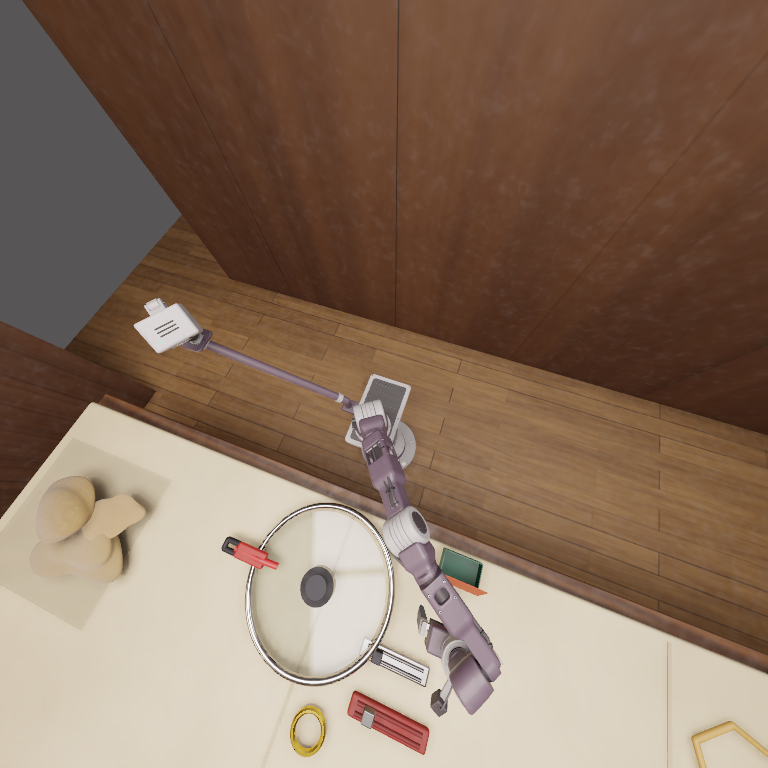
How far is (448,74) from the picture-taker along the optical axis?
864 millimetres

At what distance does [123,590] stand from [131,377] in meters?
1.73

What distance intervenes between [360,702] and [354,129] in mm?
1936

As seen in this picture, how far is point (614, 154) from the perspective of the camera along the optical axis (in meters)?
0.90

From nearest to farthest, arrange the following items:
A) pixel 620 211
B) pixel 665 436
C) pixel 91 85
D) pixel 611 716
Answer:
pixel 611 716, pixel 620 211, pixel 91 85, pixel 665 436

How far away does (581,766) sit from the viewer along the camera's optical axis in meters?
0.79

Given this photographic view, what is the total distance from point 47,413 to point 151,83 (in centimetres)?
169.2

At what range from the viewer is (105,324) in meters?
2.33

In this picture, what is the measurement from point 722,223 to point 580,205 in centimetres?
44.2

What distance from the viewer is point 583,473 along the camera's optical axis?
1792 millimetres

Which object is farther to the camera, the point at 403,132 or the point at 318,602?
the point at 403,132

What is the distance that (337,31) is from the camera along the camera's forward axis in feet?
2.83

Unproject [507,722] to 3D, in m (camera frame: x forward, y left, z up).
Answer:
(0.822, -0.360, -0.987)

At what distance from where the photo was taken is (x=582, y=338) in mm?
1649

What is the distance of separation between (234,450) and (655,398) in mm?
2578

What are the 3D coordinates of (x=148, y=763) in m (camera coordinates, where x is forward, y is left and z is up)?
(0.812, 0.679, -1.093)

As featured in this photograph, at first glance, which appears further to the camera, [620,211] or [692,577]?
[692,577]

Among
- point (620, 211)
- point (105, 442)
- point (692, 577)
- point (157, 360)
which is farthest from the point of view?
point (157, 360)

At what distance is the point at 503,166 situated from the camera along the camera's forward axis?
1027 millimetres

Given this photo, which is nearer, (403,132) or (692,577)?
(403,132)

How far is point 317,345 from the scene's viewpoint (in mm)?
2199

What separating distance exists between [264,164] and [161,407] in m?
1.75

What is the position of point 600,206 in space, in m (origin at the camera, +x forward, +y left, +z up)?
(1.033, -0.793, 0.650)
